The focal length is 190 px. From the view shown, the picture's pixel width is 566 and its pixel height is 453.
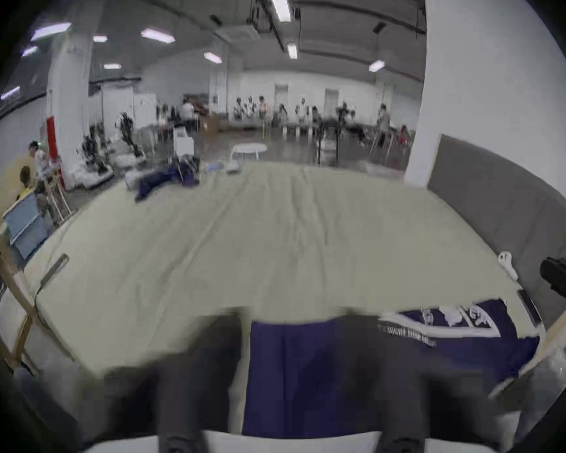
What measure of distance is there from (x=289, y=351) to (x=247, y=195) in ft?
1.822

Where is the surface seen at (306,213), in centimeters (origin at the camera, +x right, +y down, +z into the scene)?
(7.4, -4.1, 58.9)

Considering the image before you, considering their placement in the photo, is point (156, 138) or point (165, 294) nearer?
point (165, 294)

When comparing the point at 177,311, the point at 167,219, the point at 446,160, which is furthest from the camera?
the point at 446,160

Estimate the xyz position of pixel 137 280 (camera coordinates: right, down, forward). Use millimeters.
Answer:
(-329, 116, 329)

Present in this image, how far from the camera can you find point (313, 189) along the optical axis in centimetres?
75.2

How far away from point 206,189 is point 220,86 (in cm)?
908.0

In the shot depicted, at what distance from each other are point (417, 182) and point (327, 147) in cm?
198.9

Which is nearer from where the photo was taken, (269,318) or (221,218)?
(269,318)

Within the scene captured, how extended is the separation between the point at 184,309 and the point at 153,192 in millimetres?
663

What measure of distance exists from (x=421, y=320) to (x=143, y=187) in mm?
1041

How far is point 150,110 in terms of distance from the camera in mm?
3997

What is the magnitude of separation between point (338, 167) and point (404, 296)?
2.987m

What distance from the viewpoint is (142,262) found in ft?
1.234

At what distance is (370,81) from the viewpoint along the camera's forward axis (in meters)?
5.953

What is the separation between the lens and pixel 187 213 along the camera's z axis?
568 mm

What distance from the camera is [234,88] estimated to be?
679.7 cm

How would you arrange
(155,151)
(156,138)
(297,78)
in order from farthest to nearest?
1. (297,78)
2. (156,138)
3. (155,151)

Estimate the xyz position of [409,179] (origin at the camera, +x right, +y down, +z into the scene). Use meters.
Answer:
(1.102, -0.428, 1.363)

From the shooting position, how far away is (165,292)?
0.315m

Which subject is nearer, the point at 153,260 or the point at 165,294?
the point at 165,294

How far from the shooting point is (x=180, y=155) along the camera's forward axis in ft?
2.779

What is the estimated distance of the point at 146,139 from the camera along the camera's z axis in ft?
13.485
